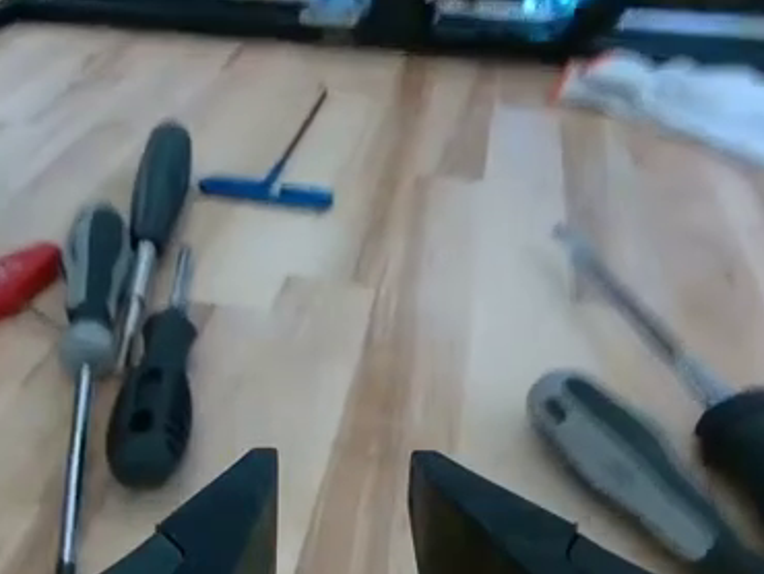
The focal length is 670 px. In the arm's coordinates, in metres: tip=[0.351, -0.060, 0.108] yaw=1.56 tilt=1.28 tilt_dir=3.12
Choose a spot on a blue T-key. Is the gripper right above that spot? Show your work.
Blue T-key: at (267, 188)
Spot straight below the gripper: below the picture
Error right in the picture: about -0.017 m
Error up in the picture: about 0.298 m
Picture right, in the arm's axes = (cos(yaw), sin(yaw)) = (cos(1.56), sin(1.56)) = (0.011, 1.000)
Picture up, in the arm's axes = (-sin(yaw), cos(yaw)) = (-1.000, 0.011)
Move = error right * picture right + error up * picture up = -0.017 * (0.011, 1.000) + 0.298 * (-1.000, 0.011) = (-0.298, -0.014) m
Goal = tip + move = (0.351, -0.060) + (-0.298, -0.014) = (0.053, -0.074) m
Length of the move = sqrt((-0.298)^2 + (-0.014)^2) = 0.298 m
Lined up (within 0.02 m)? 0.298 >= 0.02, so no
